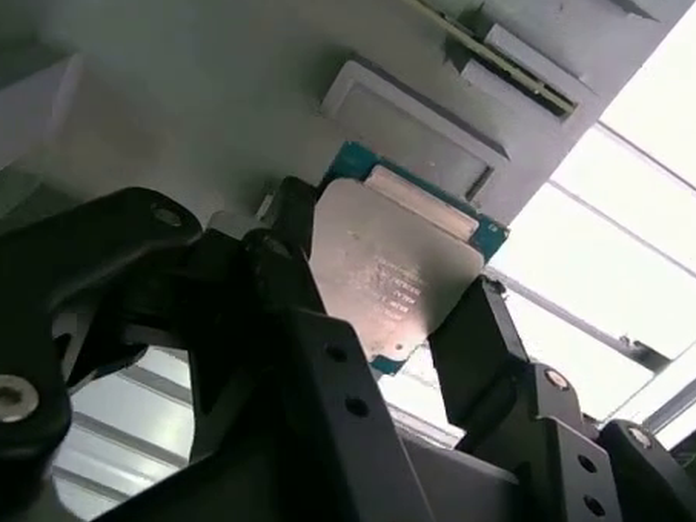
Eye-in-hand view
Q: Which one is more in the foreground, the spot at column 384, row 267 or the spot at column 168, row 306?
A: Between the spot at column 384, row 267 and the spot at column 168, row 306, the one that comes first in depth is the spot at column 168, row 306.
Q: How far is the spot at column 129, row 516 from where the picture was taken?
A: From where the picture was taken, the spot at column 129, row 516 is about 2.4 in away.
Q: The spot at column 203, row 138 and the spot at column 146, row 208: distance?
A: distance from the spot at column 203, row 138 to the spot at column 146, row 208 is roughly 3.7 in
Q: depth of the spot at column 626, row 65
A: Along the camera's viewing axis, the spot at column 626, row 65 is 6.9 in out.
Q: whether the spot at column 225, row 186 is farther from the viewer than the spot at column 146, row 208
A: Yes
Q: What is the direct line distance between the spot at column 129, row 516 and the spot at column 168, row 306?
A: Taking depth into account, the spot at column 129, row 516 and the spot at column 168, row 306 are 1.8 in apart.
Q: Depth estimate for the spot at column 203, row 138, please.
A: From where the picture was taken, the spot at column 203, row 138 is about 7.6 in away.
Q: From the spot at column 626, row 65, how far is the spot at column 384, row 267?
A: The segment joining the spot at column 626, row 65 and the spot at column 384, row 267 has a length of 3.8 in.
